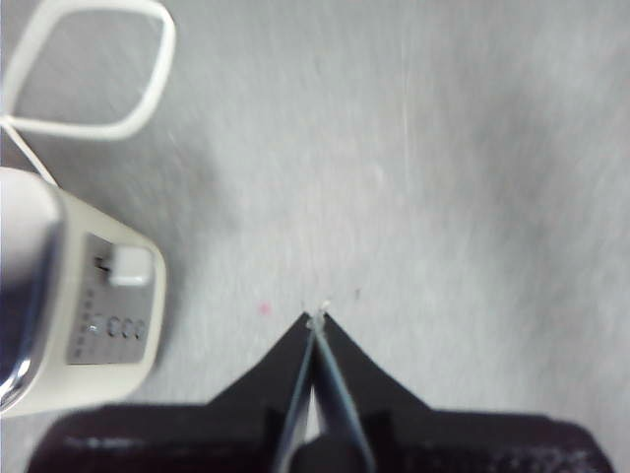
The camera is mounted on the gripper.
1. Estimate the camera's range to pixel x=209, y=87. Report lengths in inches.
Estimated at 18.8 in.
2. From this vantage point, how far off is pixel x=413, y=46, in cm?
Close to 47.7 cm.
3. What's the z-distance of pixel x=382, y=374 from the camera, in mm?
It's about 94 mm away.
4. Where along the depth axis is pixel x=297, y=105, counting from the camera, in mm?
About 468 mm.
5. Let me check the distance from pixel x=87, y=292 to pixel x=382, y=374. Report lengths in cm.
I get 24.4 cm.
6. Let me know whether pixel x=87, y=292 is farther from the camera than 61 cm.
No.
